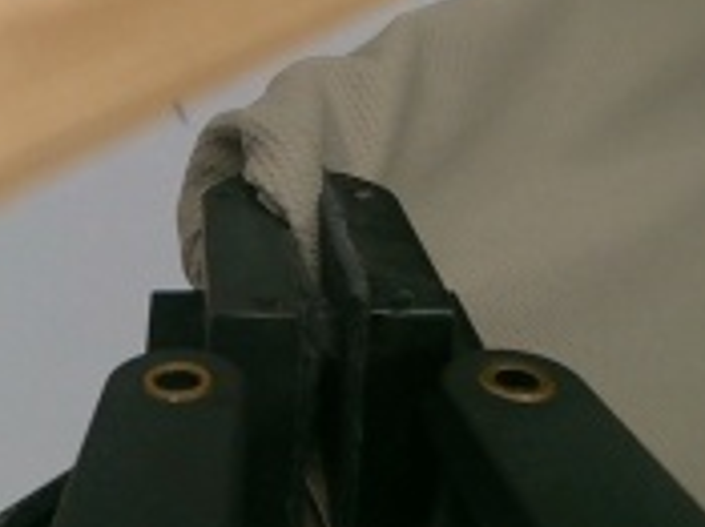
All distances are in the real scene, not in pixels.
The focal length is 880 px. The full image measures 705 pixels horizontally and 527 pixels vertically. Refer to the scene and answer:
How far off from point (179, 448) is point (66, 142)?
8.23 inches

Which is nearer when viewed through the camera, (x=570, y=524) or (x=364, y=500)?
(x=570, y=524)

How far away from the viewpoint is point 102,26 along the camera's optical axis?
0.930ft

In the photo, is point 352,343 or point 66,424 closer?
point 352,343

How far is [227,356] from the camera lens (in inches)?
3.22

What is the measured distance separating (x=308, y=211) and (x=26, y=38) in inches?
8.21

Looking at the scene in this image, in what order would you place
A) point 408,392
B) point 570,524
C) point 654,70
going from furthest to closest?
point 654,70, point 408,392, point 570,524

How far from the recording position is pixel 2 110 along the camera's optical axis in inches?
10.01

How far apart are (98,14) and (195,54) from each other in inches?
1.43

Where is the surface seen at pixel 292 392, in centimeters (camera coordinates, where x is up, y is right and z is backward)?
(-1.2, -0.6, -8.3)

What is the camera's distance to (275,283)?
0.287 ft

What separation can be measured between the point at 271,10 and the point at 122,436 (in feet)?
0.869

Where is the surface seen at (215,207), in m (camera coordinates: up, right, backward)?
(0.007, -0.017, -0.105)

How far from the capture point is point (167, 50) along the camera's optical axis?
28.6 centimetres

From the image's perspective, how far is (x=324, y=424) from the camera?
0.092 meters

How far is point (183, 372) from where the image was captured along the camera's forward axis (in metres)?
0.075

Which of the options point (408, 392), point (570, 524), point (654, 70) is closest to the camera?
point (570, 524)

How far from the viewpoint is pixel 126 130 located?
264 millimetres

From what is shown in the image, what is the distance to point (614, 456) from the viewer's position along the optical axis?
6.8 centimetres

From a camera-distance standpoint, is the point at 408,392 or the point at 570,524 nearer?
the point at 570,524

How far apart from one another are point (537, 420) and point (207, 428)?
26mm

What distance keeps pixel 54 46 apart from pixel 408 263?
223 millimetres

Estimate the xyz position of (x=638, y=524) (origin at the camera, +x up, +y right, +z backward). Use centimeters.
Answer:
(-1.7, 1.8, -6.1)
